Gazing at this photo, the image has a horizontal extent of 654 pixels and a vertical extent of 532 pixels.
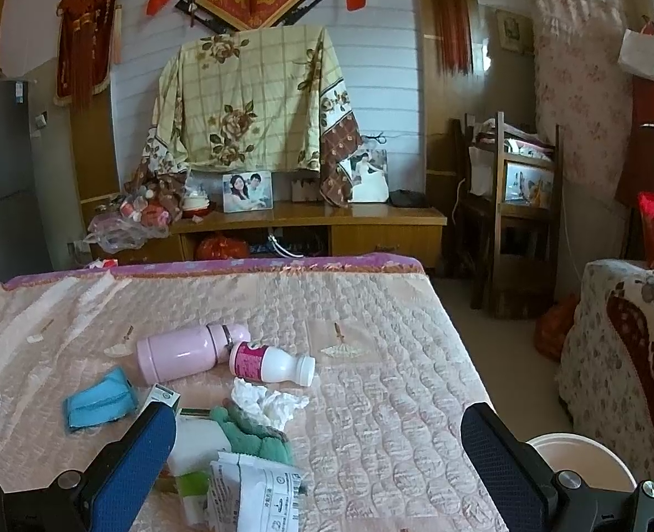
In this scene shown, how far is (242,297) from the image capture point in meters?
0.686

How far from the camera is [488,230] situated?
138.3 centimetres

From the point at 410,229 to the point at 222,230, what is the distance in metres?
0.905

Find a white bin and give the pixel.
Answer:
[582, 471]

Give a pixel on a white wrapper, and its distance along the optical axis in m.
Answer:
(258, 523), 0.197 m

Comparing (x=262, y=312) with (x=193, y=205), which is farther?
(x=193, y=205)

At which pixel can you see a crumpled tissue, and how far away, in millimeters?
[269,401], 366 millimeters

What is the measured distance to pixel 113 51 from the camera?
1418 millimetres

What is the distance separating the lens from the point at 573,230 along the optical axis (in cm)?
131.6

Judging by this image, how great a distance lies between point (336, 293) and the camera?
693 millimetres

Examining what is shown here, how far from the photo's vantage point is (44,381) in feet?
1.325

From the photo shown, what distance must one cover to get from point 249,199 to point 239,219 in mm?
160

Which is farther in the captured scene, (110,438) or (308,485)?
(110,438)

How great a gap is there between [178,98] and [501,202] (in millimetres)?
1604

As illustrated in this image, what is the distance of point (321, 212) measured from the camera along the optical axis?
1.611 meters

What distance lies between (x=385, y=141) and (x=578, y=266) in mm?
1153

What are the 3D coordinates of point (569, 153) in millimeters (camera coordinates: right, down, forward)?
(1155, -578, 1276)

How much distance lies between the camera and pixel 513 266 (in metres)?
1.351

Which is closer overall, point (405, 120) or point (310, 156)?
point (310, 156)

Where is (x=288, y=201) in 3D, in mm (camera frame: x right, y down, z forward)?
(-205, -349, 1814)
